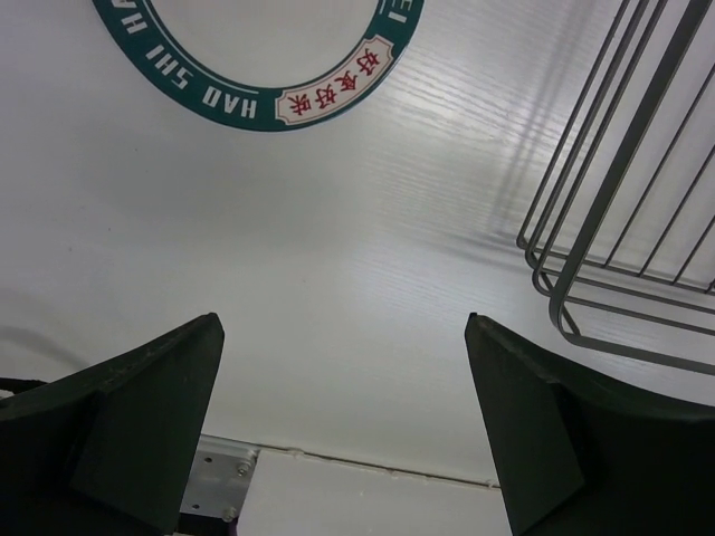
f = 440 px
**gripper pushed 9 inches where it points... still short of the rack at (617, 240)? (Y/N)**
N

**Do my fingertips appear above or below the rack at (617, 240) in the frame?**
below

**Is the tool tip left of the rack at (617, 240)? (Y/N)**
Y

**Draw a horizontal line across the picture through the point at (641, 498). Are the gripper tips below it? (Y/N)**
N

